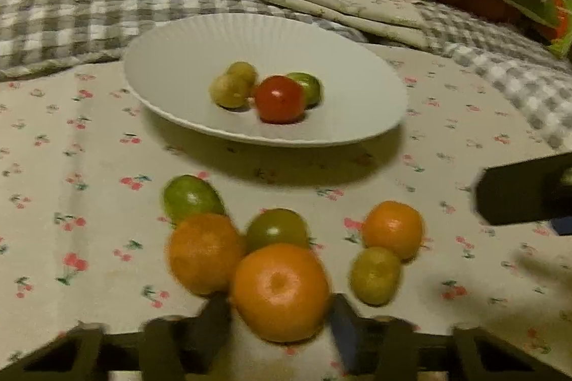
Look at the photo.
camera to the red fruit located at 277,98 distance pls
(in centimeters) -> 24.8 centimeters
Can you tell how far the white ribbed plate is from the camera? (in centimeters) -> 27.5 centimeters
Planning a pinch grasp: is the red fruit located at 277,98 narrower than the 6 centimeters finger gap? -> yes
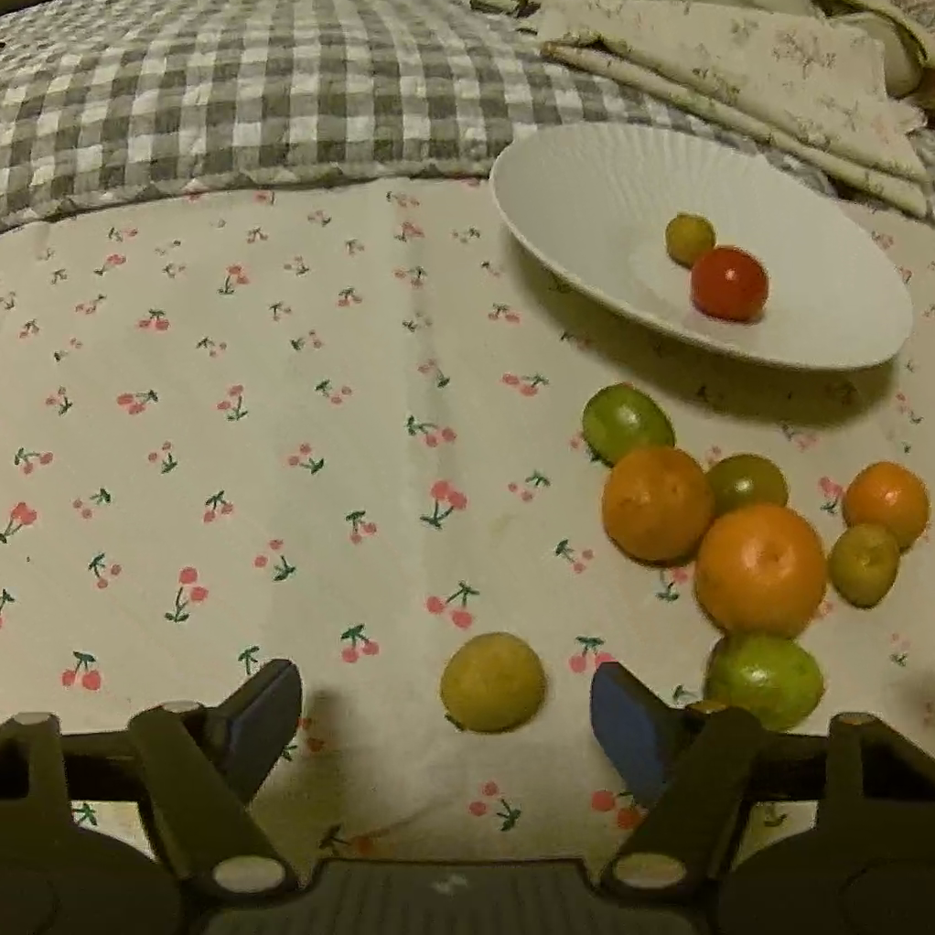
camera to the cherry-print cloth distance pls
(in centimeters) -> 22.5 centimeters
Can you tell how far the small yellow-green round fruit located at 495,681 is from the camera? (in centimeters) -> 17.0 centimeters
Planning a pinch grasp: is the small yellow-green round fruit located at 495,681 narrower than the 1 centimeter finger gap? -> no
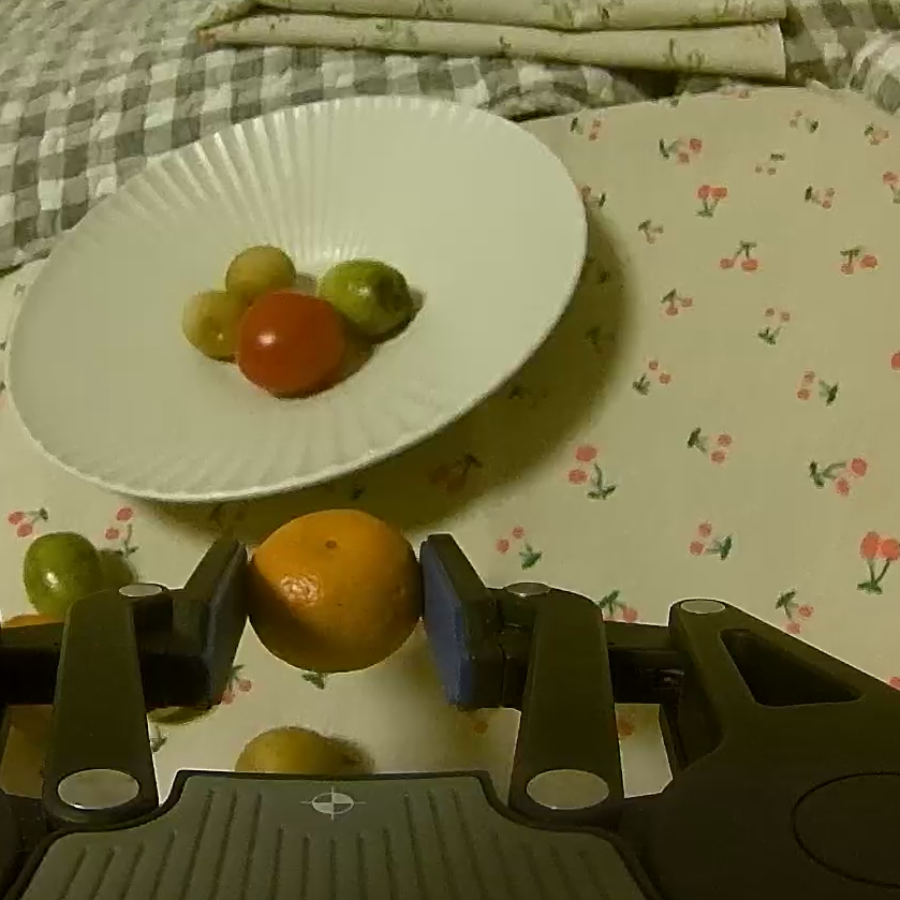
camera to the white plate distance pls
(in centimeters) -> 31.2 centimeters
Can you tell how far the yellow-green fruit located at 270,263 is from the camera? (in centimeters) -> 30.5 centimeters
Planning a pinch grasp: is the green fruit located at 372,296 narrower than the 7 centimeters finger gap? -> yes
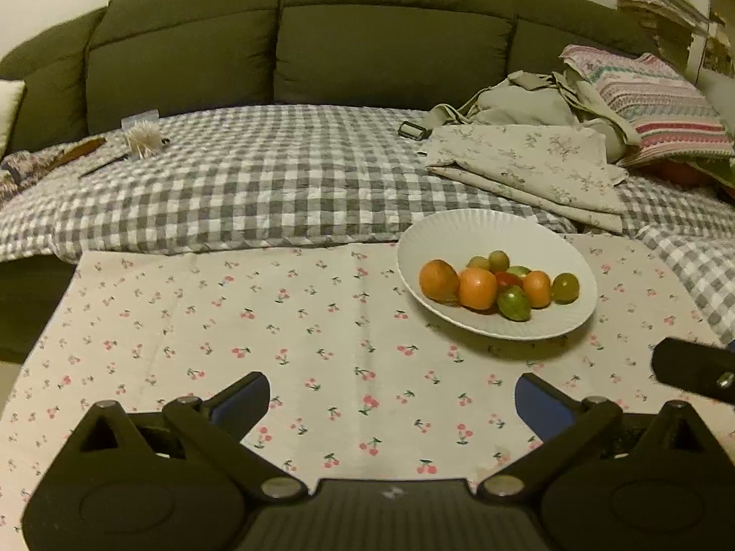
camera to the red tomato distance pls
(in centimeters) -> 36.4 centimeters
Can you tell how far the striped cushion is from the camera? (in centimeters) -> 51.5 centimeters
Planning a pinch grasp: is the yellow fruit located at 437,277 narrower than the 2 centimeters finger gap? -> no
